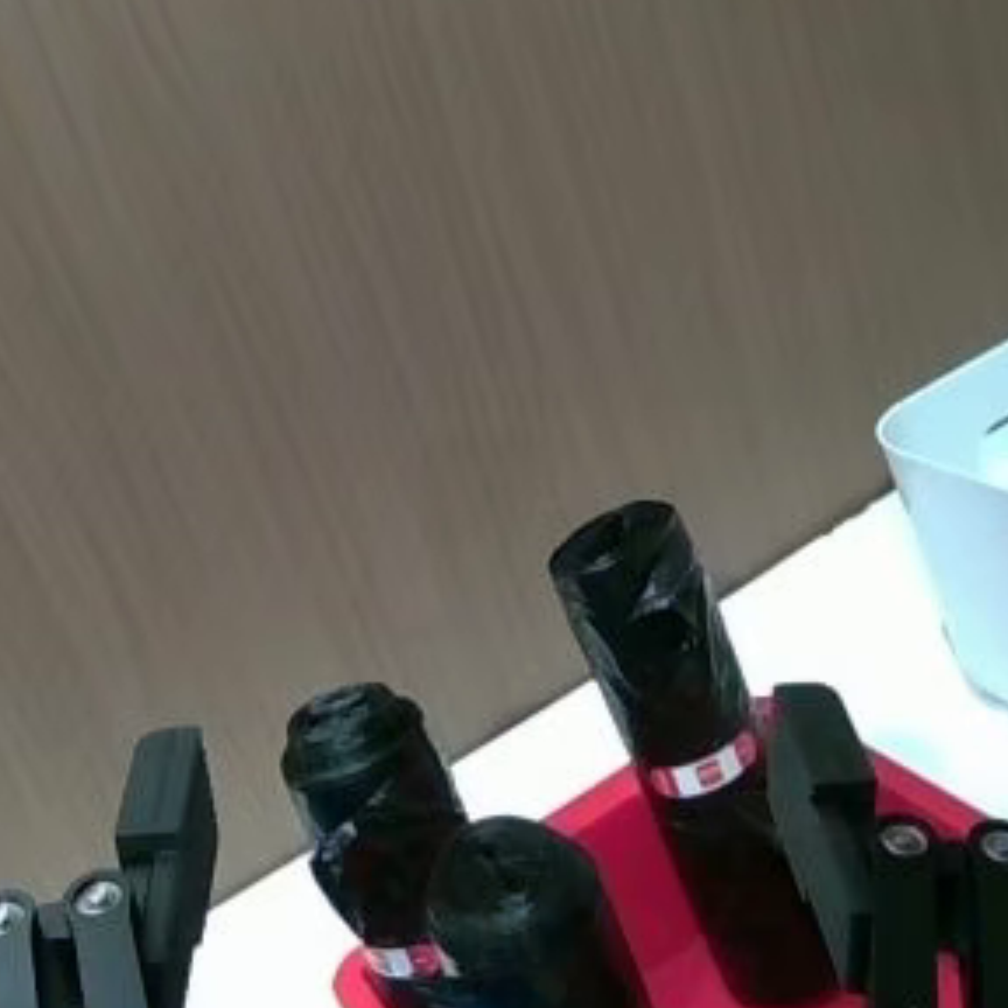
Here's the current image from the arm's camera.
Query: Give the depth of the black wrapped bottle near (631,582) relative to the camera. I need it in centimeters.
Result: 39.8
